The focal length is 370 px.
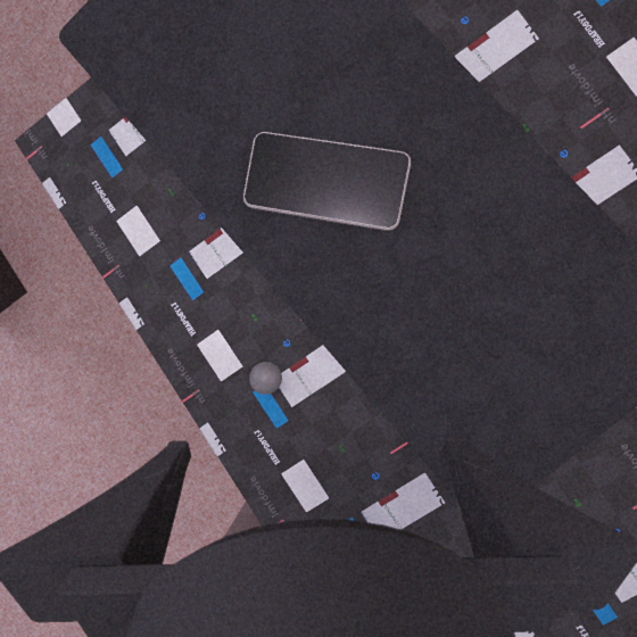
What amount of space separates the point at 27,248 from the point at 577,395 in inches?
60.55

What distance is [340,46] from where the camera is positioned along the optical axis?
356mm

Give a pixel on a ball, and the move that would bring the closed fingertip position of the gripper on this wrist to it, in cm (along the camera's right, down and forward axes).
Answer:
[265, 378], offset (-4.8, 0.9, 20.7)

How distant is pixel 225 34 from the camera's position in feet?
1.21

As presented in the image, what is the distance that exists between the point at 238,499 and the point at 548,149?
119.5cm

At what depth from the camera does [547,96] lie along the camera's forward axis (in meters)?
0.34

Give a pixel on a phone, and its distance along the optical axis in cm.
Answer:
(327, 180), 35.0 cm

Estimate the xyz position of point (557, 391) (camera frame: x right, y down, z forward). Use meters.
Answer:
(0.217, 0.067, 0.337)

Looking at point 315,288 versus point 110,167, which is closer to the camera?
point 315,288

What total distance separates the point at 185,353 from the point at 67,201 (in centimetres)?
20.5

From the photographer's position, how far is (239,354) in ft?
1.22

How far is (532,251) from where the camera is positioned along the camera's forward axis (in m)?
0.34

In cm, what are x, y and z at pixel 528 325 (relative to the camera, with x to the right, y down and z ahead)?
(19.2, 0.7, 33.9)

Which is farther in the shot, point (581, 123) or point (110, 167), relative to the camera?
point (110, 167)

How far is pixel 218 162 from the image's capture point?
370mm

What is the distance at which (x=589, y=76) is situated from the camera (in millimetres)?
333

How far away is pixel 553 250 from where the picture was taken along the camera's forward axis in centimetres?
33.6

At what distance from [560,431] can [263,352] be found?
0.28 meters
